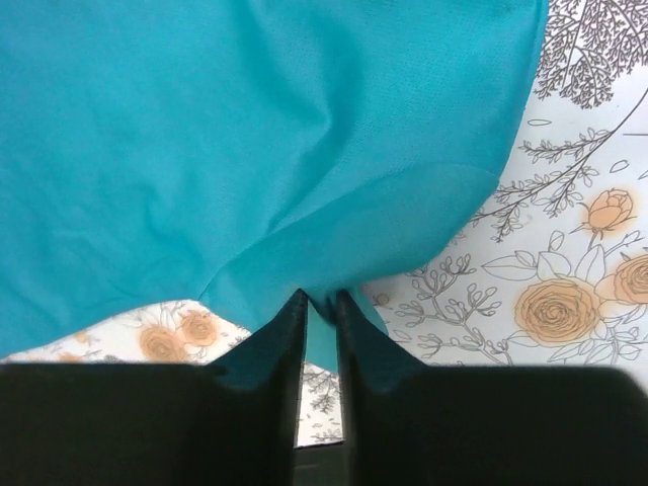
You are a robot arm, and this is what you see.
Q1. Estimate how much forward motion is left before the fingertips come level with the teal cloth seen at (228, 154).
A1. Approx. 9.3cm

Q2. For alignment with the teal cloth seen at (228, 154), is a rightward move of the end effector required? Reply YES or NO.
A2. NO

